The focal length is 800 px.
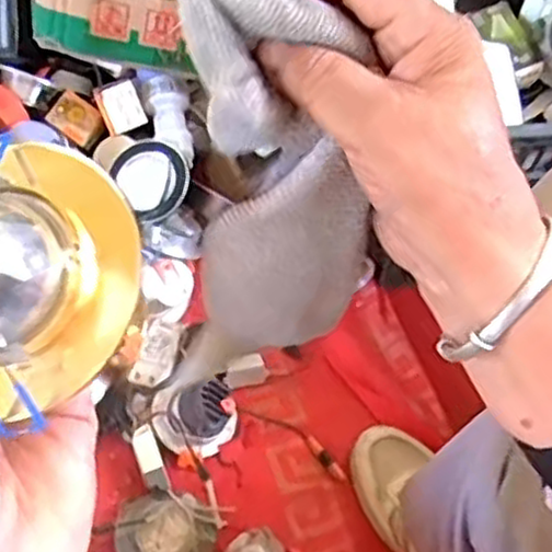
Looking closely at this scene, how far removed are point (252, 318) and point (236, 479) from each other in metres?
0.548

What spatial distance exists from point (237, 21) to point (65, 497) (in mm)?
172

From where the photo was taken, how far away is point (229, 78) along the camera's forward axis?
26.6 centimetres

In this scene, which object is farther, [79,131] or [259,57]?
[79,131]

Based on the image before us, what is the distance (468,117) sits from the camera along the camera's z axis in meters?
0.261

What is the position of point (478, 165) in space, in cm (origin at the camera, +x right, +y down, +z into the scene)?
(6.6, -3.6, 26.1)

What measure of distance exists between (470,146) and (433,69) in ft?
0.093

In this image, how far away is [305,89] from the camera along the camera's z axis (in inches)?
10.52

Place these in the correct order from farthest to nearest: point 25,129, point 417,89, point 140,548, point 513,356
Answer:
point 25,129 → point 140,548 → point 513,356 → point 417,89

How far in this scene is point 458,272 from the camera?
0.907 ft

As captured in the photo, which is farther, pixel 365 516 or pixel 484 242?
pixel 365 516

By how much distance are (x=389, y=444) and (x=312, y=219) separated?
0.559 meters

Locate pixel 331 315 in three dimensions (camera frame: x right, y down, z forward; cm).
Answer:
(2.2, 1.6, 32.7)

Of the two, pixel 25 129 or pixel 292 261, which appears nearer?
pixel 292 261

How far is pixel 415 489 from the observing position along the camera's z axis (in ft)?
2.301

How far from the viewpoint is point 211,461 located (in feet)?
2.734

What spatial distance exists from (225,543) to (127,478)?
0.116m

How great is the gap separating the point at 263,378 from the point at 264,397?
0.023 metres

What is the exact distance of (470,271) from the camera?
0.902ft

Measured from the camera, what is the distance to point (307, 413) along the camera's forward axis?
0.871m

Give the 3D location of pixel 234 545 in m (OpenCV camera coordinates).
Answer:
(-0.038, 0.250, 0.760)

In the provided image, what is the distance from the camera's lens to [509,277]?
0.273 meters

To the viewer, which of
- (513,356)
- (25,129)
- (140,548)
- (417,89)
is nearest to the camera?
(417,89)
